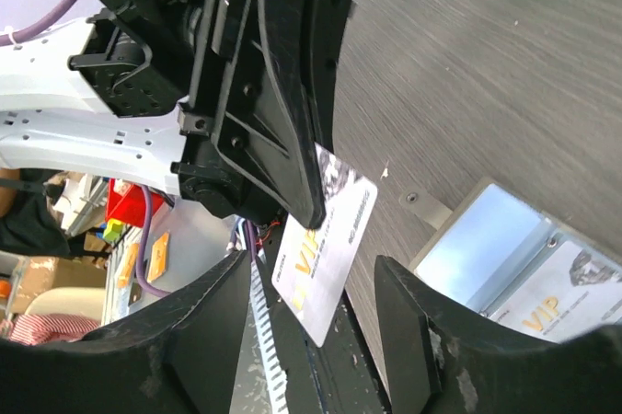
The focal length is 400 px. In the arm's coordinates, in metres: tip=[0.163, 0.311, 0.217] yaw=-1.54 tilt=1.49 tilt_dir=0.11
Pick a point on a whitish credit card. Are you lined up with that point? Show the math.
Whitish credit card: pixel (318, 251)
Where the gripper would land if lowered vertically: (513, 358)
Gap right in the image ≈ -0.017 m
Gap up in the image ≈ 0.020 m
Image right, in the arm's axes = (cos(yaw), sin(yaw)) = (cos(-1.54), sin(-1.54)) = (0.031, -1.000)
Image up, in the arm's axes = (-sin(yaw), cos(yaw)) = (1.000, 0.031)
Move = gap right × image right + gap up × image up = -0.017 × (0.031, -1.000) + 0.020 × (1.000, 0.031) = (0.019, 0.018) m
New position = tip + move = (0.163, 0.311) + (0.019, 0.018) = (0.182, 0.329) m
Distance to move = √(0.019² + 0.018²) = 0.026 m
Lined up (within 0.02 m)? 0.026 ≥ 0.02, so no
